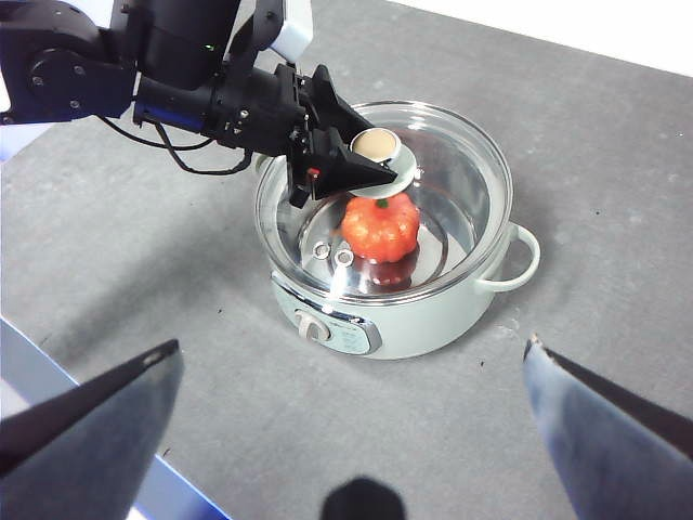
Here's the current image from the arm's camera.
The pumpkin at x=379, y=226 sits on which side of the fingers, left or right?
Right.

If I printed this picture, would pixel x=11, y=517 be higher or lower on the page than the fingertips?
Lower.

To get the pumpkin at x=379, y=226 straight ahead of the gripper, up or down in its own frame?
Down.

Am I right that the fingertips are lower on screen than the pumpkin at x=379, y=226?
Yes.

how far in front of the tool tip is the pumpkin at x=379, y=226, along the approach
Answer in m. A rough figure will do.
0.35 m.

